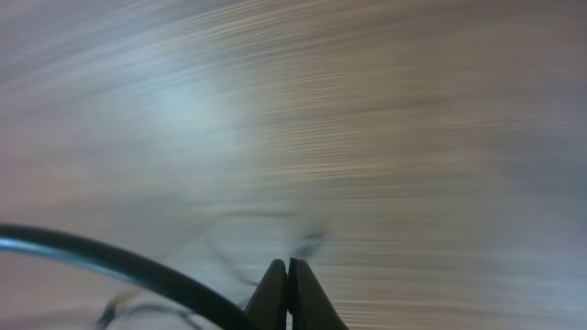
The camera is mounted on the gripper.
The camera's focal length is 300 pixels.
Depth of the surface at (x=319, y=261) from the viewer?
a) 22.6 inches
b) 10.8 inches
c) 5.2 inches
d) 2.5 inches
b)
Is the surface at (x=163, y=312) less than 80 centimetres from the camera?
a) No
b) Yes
b)
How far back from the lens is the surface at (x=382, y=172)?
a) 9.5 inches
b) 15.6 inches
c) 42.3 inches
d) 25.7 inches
a)
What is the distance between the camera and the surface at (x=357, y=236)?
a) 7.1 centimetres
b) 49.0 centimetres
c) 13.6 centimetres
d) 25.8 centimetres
d)
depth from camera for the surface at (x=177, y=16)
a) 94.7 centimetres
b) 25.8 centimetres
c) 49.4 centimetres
b)
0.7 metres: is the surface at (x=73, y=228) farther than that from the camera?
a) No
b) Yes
a)
